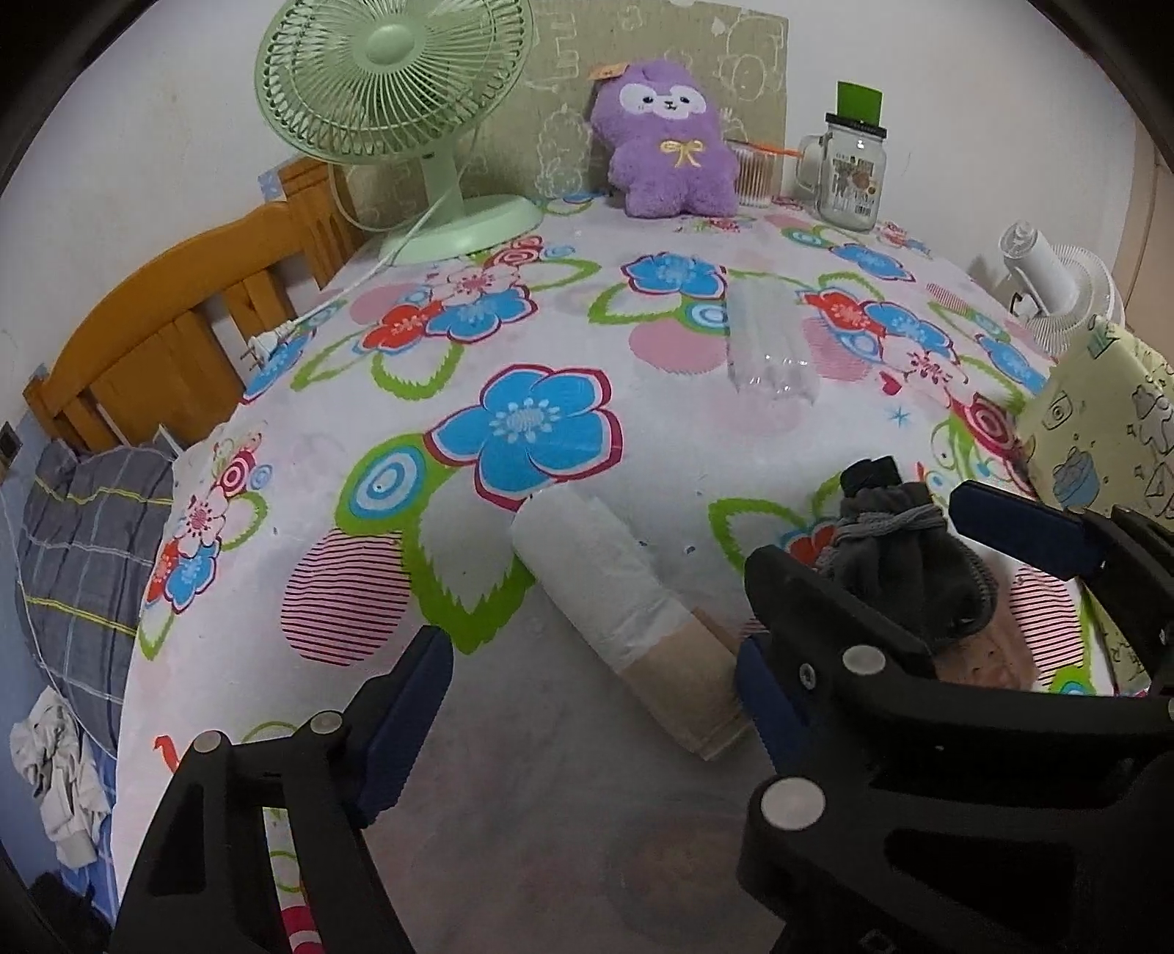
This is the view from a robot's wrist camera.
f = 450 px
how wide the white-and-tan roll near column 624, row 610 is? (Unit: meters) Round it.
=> 0.03 meters
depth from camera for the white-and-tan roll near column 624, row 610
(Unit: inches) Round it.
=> 5 inches
